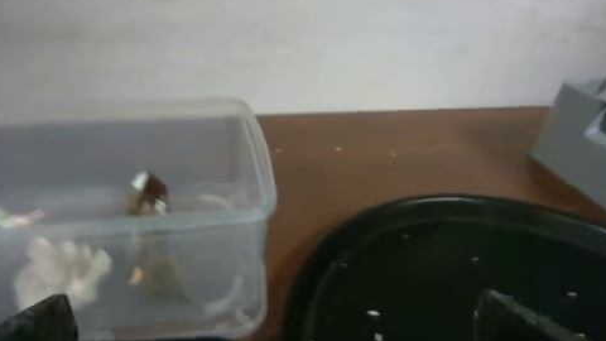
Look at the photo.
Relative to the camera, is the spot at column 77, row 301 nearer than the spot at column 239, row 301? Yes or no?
yes
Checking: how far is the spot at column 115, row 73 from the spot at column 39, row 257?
approx. 391 mm
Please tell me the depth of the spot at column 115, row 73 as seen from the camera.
approx. 551 mm
